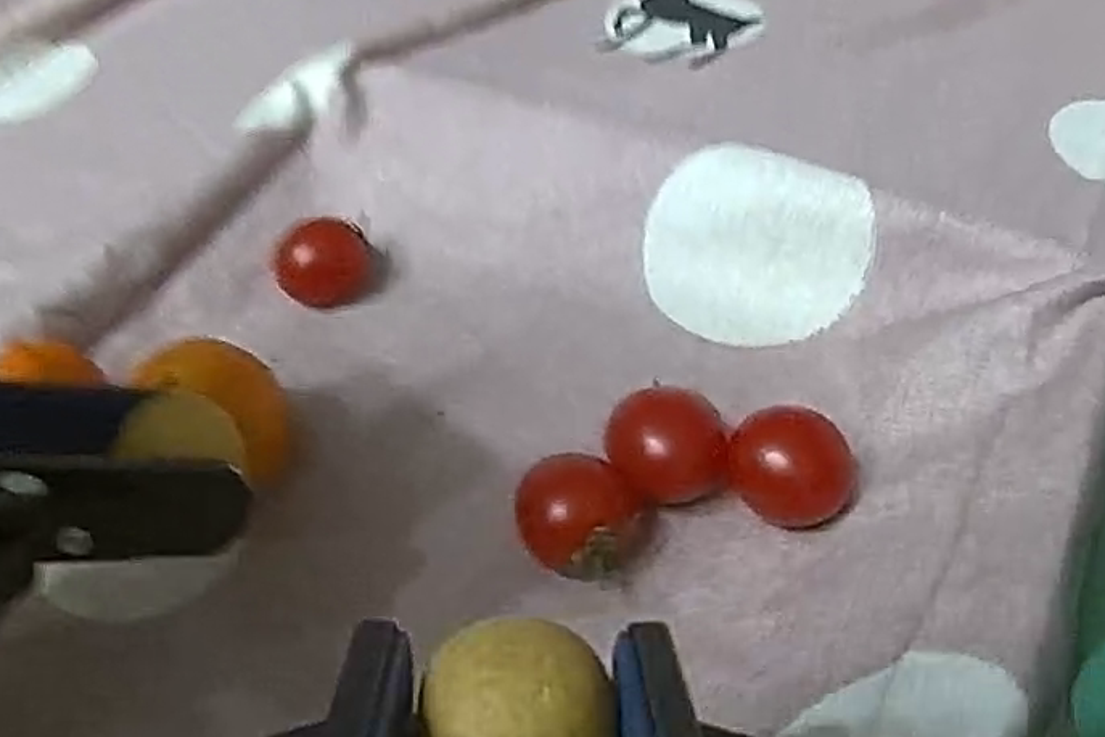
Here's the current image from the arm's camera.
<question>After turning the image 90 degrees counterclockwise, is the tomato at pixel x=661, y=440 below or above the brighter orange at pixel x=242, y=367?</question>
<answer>above</answer>
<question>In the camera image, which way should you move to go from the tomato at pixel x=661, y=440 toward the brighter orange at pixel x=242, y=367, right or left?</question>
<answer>left</answer>
